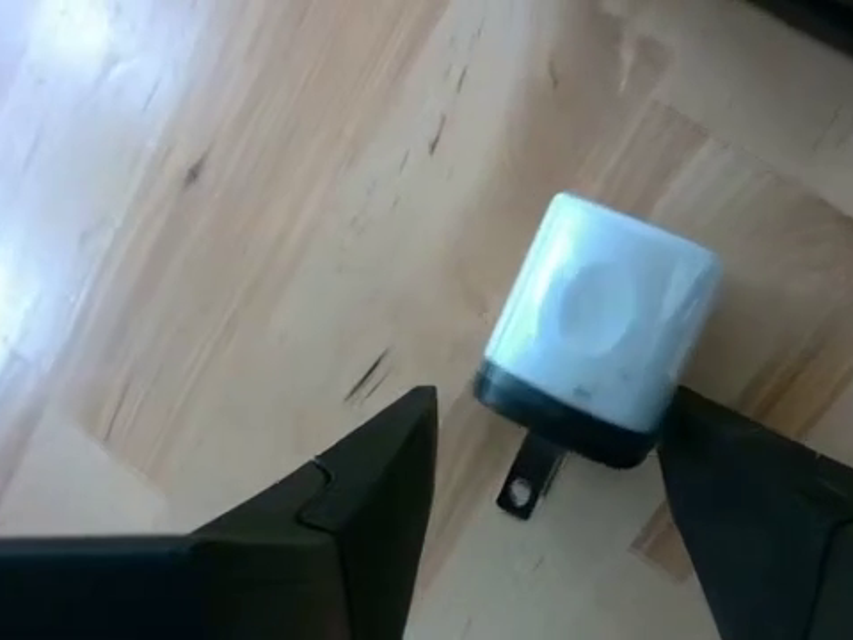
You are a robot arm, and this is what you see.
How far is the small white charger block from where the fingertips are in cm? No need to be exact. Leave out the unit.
3
